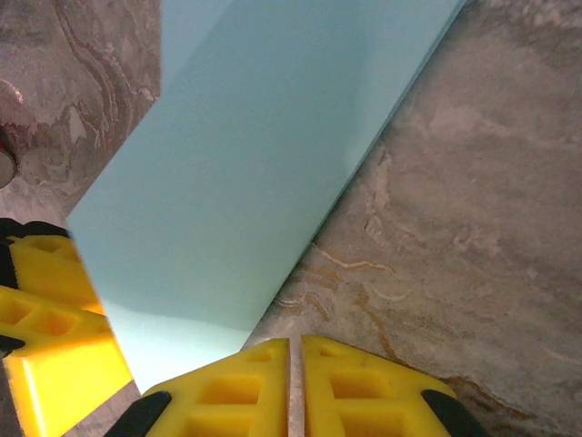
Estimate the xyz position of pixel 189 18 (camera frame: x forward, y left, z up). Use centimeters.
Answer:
(10.3, 3.0, 5.8)

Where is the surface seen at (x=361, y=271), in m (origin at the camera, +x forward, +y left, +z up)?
(0.080, -0.016, -0.012)

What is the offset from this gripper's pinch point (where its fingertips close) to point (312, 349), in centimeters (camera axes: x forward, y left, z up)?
(-1.2, -0.4, 0.6)

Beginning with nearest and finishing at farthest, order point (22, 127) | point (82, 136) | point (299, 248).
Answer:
point (299, 248) → point (82, 136) → point (22, 127)

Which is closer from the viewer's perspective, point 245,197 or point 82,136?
point 245,197

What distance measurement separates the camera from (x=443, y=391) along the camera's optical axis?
64 millimetres

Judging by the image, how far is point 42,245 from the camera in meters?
0.14

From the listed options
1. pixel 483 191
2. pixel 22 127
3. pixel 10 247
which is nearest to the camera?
pixel 483 191

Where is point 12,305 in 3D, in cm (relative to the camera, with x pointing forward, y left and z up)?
(10.9, 8.7, -2.7)

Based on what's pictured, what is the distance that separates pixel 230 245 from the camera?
0.10m

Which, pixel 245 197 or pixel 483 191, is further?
pixel 245 197

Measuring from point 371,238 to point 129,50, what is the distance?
11.6cm

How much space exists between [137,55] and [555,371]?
0.15 metres

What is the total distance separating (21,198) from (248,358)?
0.30 metres

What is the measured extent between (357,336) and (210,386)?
35 millimetres

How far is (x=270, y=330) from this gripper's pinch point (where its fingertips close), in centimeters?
1.3

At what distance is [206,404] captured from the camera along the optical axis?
0.06 meters

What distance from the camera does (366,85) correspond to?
70mm

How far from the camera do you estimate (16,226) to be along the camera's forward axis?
0.478 feet

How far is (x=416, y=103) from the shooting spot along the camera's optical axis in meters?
0.07

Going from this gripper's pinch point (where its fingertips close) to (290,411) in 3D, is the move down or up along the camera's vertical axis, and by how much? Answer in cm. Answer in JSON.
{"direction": "down", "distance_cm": 2.1}

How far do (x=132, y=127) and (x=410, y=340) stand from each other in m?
0.13

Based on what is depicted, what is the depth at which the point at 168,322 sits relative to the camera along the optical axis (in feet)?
0.36

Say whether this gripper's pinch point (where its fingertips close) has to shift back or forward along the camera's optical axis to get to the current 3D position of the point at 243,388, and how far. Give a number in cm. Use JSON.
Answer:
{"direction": "back", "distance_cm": 2.1}

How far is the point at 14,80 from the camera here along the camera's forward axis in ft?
0.79

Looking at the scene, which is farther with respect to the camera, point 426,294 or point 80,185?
point 80,185

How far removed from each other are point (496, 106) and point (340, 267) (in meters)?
0.04
